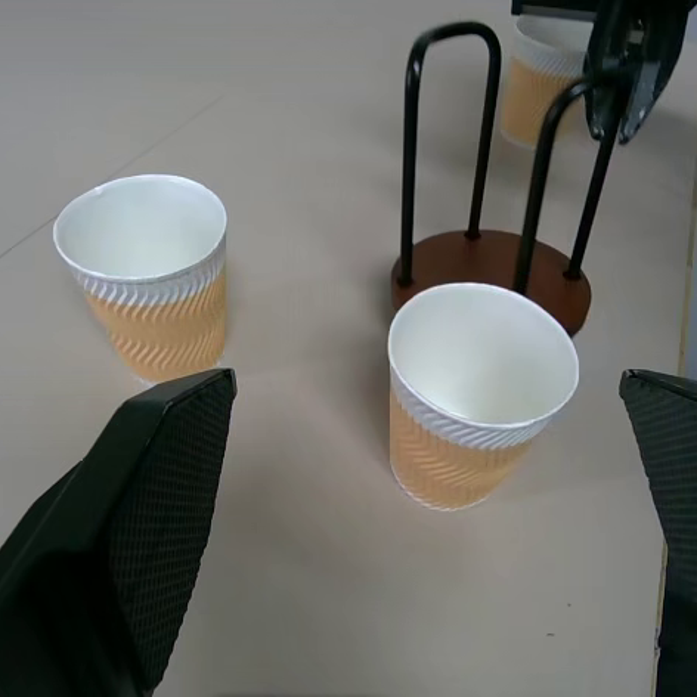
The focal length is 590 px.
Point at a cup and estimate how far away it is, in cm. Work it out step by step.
Position in the image: (482, 364)
Endpoints: (483, 285), (483, 498)
Size in the image = 498 - 285 = 213 px
Physical size ~ 8.8 cm
Distance from the camera = focal length * physical size / size in the image = 590 * 8.8 / 213 = 24.4 cm
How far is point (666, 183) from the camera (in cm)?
45.3
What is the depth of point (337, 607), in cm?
24.2
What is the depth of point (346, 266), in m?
0.368
